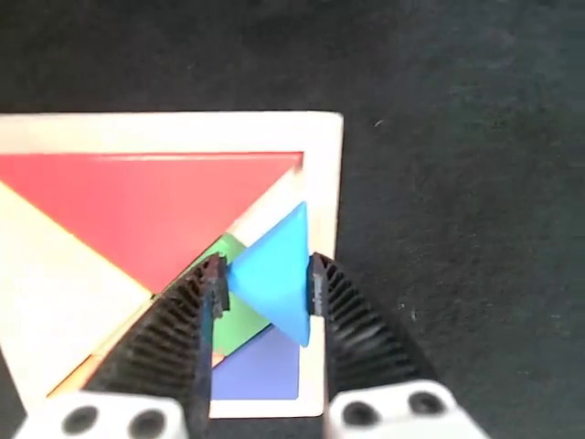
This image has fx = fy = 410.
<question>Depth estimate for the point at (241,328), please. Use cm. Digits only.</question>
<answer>15.1</answer>
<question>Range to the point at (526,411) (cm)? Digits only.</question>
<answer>19.3</answer>
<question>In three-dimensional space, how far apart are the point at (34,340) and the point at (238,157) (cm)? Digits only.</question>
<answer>10.8</answer>
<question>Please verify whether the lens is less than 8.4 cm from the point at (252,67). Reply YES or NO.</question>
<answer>NO</answer>
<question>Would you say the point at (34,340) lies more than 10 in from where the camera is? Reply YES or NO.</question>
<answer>NO</answer>
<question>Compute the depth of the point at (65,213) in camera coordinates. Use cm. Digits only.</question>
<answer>12.9</answer>
